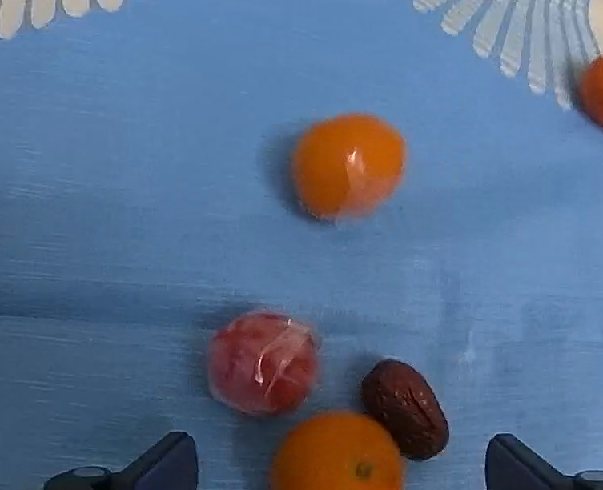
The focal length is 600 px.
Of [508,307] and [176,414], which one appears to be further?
[508,307]

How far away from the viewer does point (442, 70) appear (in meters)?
0.240

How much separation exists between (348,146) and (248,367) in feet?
0.242

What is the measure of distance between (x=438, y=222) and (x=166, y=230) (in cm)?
9.5

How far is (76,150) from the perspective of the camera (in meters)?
0.196

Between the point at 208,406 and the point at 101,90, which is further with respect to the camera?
the point at 101,90

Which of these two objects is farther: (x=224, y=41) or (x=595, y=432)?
(x=224, y=41)

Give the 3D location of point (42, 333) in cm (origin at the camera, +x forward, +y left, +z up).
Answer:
(17.2, 8.1, -2.6)

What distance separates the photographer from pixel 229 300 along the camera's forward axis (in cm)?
18.7

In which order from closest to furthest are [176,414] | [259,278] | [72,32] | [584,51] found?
[176,414]
[259,278]
[72,32]
[584,51]

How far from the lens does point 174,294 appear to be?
0.606ft

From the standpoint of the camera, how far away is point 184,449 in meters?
0.132

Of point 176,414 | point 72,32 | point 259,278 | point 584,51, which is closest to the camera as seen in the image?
point 176,414

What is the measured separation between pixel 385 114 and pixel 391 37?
42 mm

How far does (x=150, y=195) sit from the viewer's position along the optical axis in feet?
0.642

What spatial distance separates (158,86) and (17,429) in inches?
5.06

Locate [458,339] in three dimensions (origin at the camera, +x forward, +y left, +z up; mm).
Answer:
(195, -53, -32)

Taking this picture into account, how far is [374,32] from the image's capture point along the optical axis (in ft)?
0.790

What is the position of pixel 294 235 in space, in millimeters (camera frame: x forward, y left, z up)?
(199, 2, 3)

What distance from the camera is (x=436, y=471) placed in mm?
176

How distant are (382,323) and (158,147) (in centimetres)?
9.8

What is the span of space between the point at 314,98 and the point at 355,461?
5.30 inches

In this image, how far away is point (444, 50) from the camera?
24.5 cm
